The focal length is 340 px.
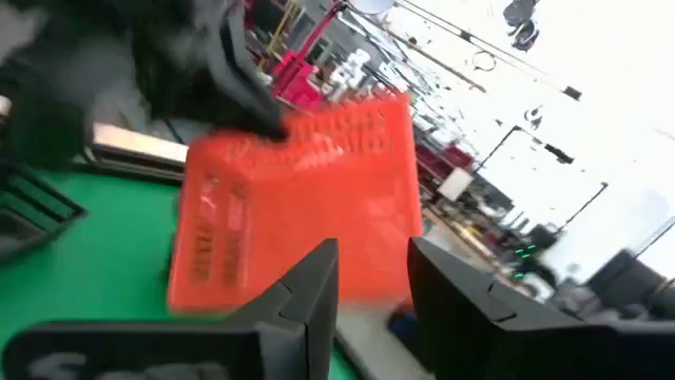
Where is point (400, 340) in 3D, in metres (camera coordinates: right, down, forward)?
(0.462, 1.090, 2.514)

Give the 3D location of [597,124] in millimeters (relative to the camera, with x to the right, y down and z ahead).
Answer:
(2440, -638, 3183)

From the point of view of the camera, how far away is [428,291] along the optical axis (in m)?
0.088

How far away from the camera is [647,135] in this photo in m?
3.026

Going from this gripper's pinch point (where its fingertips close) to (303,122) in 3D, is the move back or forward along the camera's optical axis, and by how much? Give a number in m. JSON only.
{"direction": "forward", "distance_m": 0.105}

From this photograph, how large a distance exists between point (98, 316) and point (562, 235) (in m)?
3.655

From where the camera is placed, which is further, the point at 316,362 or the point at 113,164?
the point at 113,164

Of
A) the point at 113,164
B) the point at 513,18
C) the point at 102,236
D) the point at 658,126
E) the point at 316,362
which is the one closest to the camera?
the point at 316,362

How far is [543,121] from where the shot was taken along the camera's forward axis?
3.376m

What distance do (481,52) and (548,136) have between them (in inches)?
45.70

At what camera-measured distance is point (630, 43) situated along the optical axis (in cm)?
309.4

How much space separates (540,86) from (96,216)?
12.951 feet

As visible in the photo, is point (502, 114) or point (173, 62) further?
point (502, 114)

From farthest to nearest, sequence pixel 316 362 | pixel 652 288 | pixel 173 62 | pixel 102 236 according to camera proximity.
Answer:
pixel 652 288 → pixel 102 236 → pixel 173 62 → pixel 316 362

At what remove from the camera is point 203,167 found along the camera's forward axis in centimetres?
22.2

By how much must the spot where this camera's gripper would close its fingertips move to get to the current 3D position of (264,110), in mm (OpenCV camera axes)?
(-53, -66, 89)

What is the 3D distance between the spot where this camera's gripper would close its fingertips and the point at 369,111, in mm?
115

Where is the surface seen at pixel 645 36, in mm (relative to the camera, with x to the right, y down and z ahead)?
(2763, -1393, 3045)

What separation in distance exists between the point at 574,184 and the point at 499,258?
1.169 m

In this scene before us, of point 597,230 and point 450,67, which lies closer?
point 597,230

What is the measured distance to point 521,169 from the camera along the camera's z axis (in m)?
3.397

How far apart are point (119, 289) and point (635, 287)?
2.859 metres

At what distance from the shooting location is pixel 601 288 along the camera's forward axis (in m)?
2.302

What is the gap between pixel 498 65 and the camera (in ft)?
11.893

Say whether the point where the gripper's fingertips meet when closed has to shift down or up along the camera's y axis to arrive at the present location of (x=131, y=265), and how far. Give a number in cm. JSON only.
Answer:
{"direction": "down", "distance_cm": 8.0}

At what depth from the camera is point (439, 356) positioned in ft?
0.270

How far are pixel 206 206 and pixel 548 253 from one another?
3.667 metres
